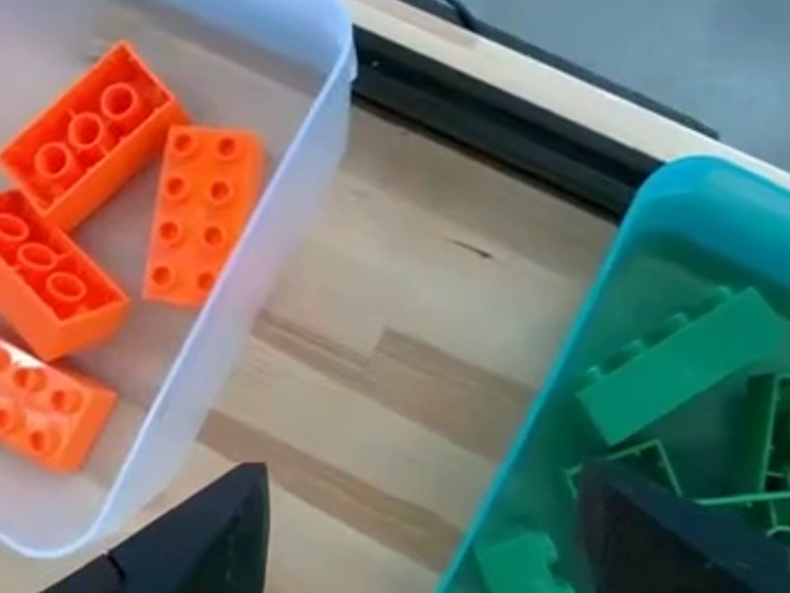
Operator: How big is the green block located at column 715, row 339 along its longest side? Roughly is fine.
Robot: About 7 cm.
